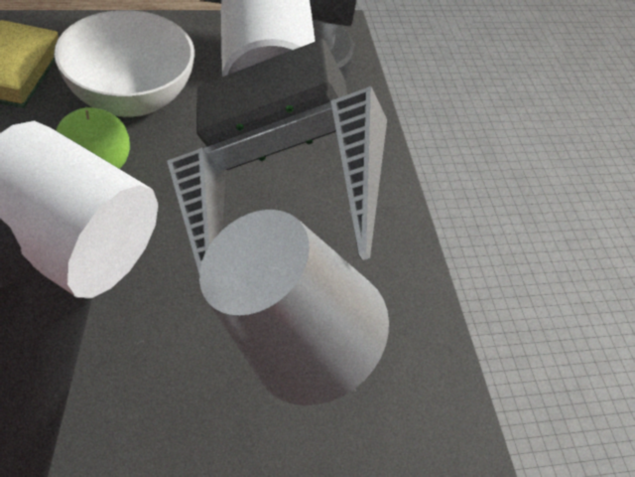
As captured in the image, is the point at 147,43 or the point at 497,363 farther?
the point at 497,363

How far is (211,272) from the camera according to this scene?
15.15 inches

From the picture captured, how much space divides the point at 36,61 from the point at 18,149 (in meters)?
0.500

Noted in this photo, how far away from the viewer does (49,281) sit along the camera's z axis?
34.1cm

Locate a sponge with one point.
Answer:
(24, 61)

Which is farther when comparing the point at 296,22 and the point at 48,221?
the point at 296,22

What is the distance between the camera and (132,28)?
2.669 ft

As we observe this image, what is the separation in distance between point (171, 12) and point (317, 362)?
2.077ft

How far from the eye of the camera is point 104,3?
1.256m

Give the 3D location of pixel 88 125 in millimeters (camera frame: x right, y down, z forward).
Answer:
(-206, -101, 684)

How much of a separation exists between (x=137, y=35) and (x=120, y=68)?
39mm

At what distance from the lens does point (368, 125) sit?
44.1 centimetres

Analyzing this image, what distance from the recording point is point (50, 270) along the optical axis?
325mm

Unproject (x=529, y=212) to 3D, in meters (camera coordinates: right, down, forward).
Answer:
(0.533, -0.066, 1.916)

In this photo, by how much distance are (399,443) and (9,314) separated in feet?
1.119

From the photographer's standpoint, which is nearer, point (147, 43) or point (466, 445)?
point (466, 445)

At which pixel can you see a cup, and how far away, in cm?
[294,308], 36.6 cm

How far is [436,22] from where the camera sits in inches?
93.83

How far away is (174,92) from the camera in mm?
754
